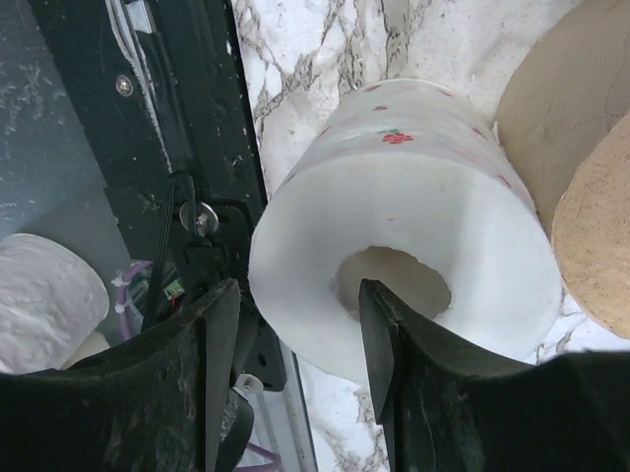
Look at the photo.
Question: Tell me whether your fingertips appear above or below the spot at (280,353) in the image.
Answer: Above.

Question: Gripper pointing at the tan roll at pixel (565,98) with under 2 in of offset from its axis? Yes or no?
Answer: No.

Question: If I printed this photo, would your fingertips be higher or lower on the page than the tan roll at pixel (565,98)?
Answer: Lower.

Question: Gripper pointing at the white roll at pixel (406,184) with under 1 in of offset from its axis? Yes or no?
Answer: No.

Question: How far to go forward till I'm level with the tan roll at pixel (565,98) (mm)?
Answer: 39 mm.

